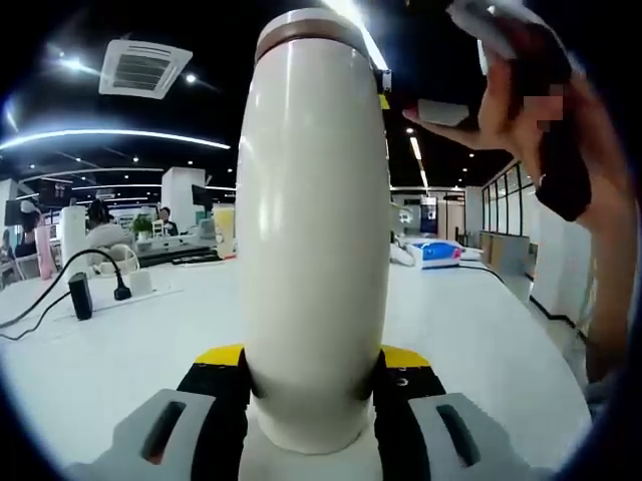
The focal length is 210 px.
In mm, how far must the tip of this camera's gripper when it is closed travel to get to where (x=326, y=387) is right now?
51

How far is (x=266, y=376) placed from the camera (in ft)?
0.254

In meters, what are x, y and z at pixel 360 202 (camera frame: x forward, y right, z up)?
(0.070, 0.012, 0.015)

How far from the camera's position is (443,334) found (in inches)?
7.59

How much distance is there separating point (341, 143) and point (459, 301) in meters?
0.312

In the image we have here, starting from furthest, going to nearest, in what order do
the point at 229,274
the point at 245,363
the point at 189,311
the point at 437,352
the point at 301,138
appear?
1. the point at 229,274
2. the point at 189,311
3. the point at 437,352
4. the point at 245,363
5. the point at 301,138

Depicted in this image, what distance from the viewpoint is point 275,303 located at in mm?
71

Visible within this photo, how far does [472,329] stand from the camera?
188mm

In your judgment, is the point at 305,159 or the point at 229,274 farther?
the point at 229,274

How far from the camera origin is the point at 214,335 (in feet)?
0.648

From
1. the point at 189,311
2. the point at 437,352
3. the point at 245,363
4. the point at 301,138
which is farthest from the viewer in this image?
the point at 189,311

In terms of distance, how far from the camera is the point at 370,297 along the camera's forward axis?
0.254 ft

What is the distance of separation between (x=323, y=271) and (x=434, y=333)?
0.198 metres

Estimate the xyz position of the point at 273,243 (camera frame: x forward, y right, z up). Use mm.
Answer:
(69, -17, 1)

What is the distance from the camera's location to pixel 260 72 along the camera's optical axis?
69 mm

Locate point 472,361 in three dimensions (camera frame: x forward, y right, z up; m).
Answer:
(0.135, 0.132, -0.102)

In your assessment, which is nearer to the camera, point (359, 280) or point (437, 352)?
point (359, 280)

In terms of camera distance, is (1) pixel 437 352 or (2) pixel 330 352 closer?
(2) pixel 330 352

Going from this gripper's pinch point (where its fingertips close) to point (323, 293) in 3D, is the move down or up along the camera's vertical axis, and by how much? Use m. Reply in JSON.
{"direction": "up", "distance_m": 0.035}

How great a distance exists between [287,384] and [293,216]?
0.067m

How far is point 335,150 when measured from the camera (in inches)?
2.58

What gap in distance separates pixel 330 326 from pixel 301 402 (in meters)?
0.042

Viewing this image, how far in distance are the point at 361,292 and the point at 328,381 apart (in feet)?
0.131

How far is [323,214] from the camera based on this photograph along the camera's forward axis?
6.7 cm

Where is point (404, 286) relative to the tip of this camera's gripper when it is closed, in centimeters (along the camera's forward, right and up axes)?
(24.7, 15.0, -2.2)

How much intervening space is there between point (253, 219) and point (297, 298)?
0.031m

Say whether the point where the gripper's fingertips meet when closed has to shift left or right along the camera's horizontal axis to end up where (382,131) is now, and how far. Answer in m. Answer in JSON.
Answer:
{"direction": "right", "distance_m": 0.027}
